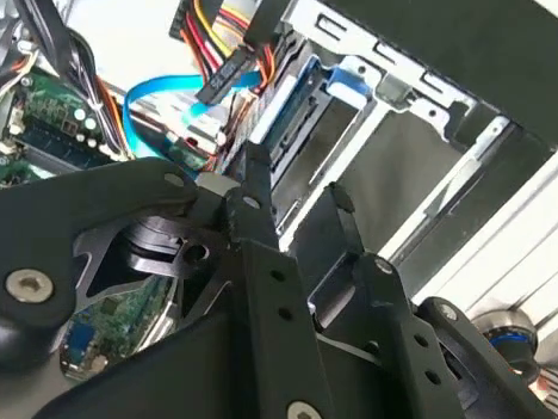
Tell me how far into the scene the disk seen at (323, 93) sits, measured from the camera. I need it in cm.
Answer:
20 centimetres
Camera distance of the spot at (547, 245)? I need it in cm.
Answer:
43 centimetres
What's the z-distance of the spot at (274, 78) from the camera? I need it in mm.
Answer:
247 millimetres
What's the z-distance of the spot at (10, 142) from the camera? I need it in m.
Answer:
0.34 metres
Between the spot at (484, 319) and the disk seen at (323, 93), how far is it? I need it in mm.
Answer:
364 millimetres
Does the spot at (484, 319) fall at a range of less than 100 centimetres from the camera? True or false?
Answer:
true
